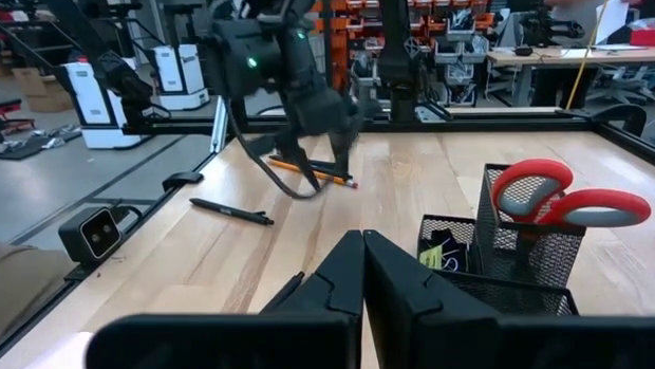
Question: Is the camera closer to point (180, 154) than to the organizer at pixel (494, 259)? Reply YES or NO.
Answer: NO

